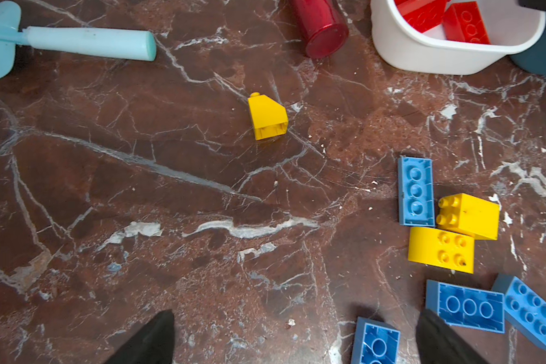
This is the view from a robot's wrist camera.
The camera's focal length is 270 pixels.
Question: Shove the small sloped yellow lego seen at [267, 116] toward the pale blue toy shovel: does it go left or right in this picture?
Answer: Left

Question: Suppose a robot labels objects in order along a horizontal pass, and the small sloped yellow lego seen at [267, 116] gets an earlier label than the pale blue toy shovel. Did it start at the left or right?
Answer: Right

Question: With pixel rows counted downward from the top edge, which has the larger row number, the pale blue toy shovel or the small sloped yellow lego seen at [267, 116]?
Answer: The small sloped yellow lego

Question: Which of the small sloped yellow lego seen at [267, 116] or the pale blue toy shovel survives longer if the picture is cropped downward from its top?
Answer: The small sloped yellow lego

